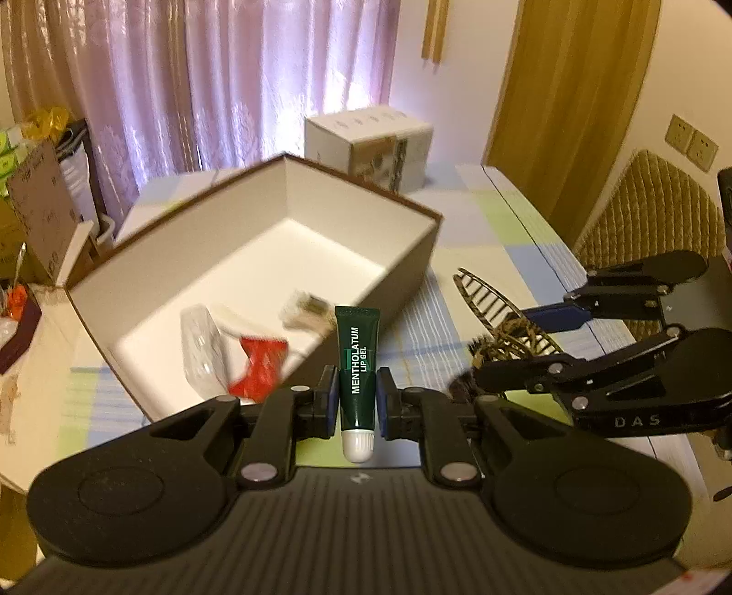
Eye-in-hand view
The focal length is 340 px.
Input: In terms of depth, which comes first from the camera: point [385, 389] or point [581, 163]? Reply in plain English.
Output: That's point [385, 389].
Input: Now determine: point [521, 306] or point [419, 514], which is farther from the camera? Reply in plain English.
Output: Point [521, 306] lies farther out.
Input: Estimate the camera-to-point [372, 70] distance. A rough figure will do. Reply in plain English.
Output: 124cm.
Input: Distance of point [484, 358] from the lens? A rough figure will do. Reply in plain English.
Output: About 18cm from the camera.
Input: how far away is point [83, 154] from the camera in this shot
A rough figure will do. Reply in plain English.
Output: I'd say 94cm.
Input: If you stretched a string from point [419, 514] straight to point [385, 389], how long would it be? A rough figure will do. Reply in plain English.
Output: Roughly 7cm.
